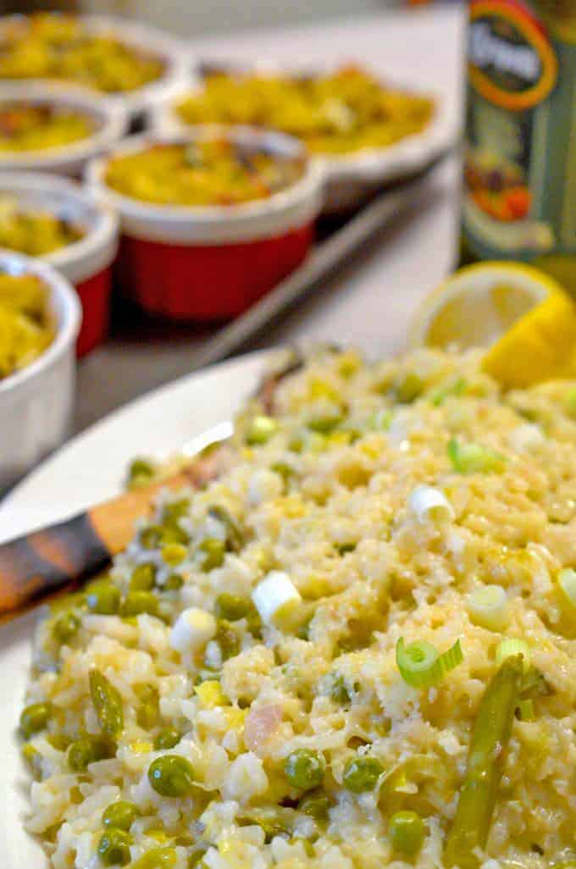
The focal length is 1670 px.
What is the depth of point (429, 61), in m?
0.897
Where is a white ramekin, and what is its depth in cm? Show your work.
Position in the image: (352, 165)
Edges: (149, 113), (446, 149)
Size in pixels = √((446 − 149)² + (149 − 113)²) = 299 px
True size ≈ 12.2 cm
Depth = focal length × true size ÷ size in pixels = 1670 × 12.2 ÷ 299 = 68.1 cm
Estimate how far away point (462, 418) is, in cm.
46.2
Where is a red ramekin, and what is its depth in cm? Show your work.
Position in the image: (212, 237)
Edges: (119, 263), (319, 206)
Size in pixels = √((319 − 119)² + (263 − 206)²) = 208 px
True size ≈ 7.7 cm
Depth = focal length × true size ÷ size in pixels = 1670 × 7.7 ÷ 208 = 61.8 cm
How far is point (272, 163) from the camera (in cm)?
64.5
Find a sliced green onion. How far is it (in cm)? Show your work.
Position in the image: (426, 662)
Edges: (396, 663), (463, 659)
Size in pixels = √((463 − 396)² + (663 − 659)²) = 67 px
True size ≈ 1.6 cm
Depth = focal length × true size ÷ size in pixels = 1670 × 1.6 ÷ 67 = 39.9 cm
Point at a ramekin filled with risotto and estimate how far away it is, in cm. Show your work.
Position in the image: (324, 120)
Edges: (164, 102), (451, 143)
Size in pixels = √((451 − 164)² + (143 − 102)²) = 290 px
True size ≈ 12.3 cm
Depth = focal length × true size ÷ size in pixels = 1670 × 12.3 ÷ 290 = 70.8 cm
